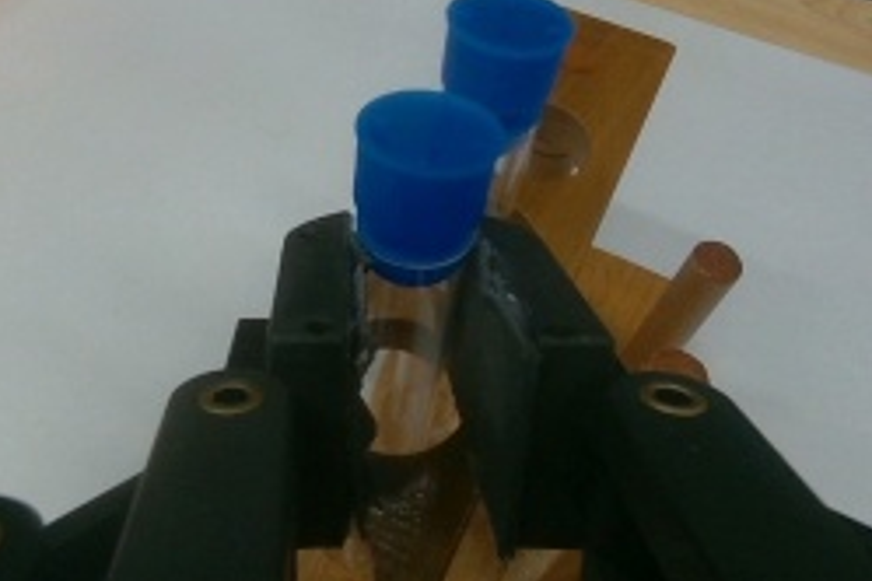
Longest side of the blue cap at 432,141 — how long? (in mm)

20 mm

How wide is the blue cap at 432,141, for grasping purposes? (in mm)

13 mm

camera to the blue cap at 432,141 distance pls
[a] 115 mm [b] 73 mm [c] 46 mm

b

